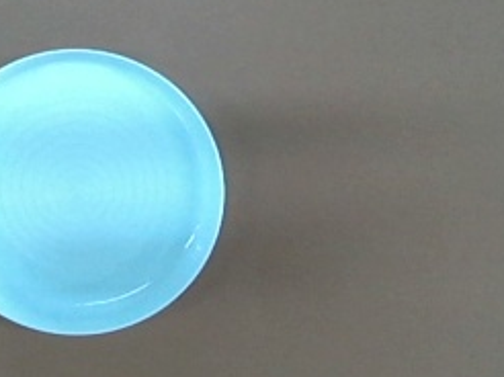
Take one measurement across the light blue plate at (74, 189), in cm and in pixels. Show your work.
True size ≈ 18.4 cm
Edge pixels: (76, 50), (76, 332)
Size in pixels = 332 − 50 = 282 px
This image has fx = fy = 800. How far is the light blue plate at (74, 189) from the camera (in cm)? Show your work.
Depth = focal length × true size / size in pixels = 800 × 18.4 / 282 = 52.2 cm
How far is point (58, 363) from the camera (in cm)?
53.5
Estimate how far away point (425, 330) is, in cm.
54.8
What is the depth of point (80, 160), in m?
0.507
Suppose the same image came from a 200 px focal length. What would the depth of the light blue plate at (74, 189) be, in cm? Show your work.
Depth = focal length × true size / size in pixels = 200 × 18.4 / 282 = 13.0 cm
